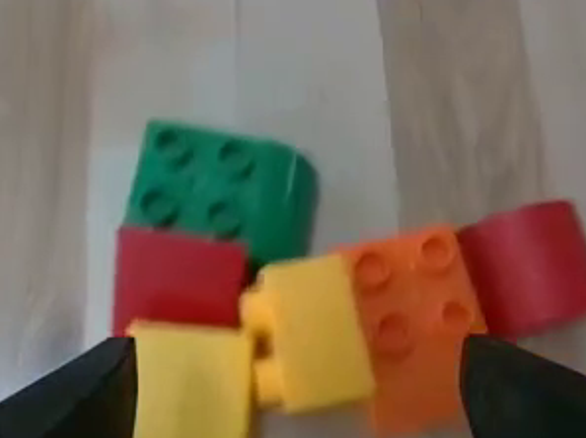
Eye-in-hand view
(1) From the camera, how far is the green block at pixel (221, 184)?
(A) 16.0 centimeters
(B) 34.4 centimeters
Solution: A
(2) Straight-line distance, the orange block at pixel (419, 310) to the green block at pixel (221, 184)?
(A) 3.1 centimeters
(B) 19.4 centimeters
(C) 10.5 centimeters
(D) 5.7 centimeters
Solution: D
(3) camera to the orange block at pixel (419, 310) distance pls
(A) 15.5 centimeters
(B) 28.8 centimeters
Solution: A
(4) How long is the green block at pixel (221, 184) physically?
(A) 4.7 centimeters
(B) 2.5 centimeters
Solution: A
